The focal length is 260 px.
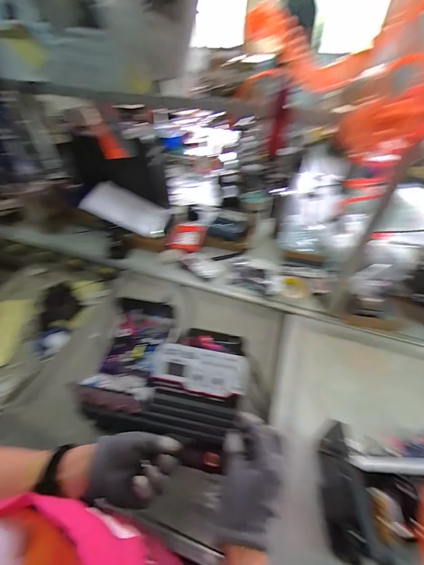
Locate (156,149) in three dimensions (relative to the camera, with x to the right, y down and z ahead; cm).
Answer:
(-20.9, -50.3, 99.7)

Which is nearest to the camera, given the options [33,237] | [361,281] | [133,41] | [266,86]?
[133,41]

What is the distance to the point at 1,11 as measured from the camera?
20.19 inches

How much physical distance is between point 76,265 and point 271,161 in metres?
0.931

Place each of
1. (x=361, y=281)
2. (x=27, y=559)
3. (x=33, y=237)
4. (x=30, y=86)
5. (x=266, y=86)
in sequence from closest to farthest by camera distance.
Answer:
1. (x=27, y=559)
2. (x=30, y=86)
3. (x=361, y=281)
4. (x=266, y=86)
5. (x=33, y=237)

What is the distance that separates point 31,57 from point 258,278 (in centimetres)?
83.0

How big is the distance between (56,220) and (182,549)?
1.131 m

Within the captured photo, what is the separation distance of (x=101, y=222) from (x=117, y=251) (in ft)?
0.625

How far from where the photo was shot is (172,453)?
1.182ft

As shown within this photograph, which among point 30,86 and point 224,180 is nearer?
point 30,86

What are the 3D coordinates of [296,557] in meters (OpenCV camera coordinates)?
(0.148, 0.484, 0.463)

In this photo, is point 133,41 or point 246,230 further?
point 246,230

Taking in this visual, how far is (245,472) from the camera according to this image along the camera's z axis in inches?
12.36

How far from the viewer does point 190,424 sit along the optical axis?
42.0 centimetres

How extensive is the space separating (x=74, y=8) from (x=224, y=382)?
2.443 ft

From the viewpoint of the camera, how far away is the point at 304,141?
1354 millimetres

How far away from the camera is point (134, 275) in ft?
3.177

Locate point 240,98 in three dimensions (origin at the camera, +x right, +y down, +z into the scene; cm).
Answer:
(10.1, -66.1, 94.5)

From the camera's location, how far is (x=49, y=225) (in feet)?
3.609

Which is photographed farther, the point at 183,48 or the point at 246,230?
the point at 246,230

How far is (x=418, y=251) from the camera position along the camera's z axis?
0.828 m

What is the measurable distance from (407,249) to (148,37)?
89.8 cm

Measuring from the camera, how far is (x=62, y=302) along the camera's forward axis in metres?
0.924
